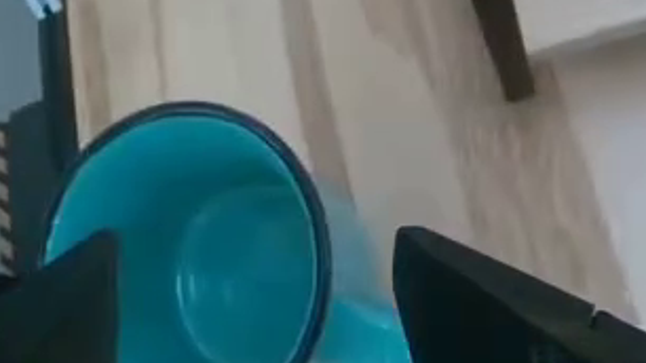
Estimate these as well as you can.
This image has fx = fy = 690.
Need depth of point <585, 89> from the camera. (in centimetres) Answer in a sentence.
Seen from the camera, point <585, 89> lies at a depth of 28.6 cm.
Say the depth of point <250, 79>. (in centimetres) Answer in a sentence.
In camera coordinates, point <250, 79> has a depth of 33.2 cm.
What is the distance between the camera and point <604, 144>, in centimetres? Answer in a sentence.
The camera is separated from point <604, 144> by 28.1 cm.
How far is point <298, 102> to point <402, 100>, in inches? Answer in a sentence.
Measured point to point, point <298, 102> and point <402, 100> are 1.9 in apart.
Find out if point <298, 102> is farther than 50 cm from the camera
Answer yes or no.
no
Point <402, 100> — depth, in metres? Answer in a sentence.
The depth of point <402, 100> is 0.308 m.
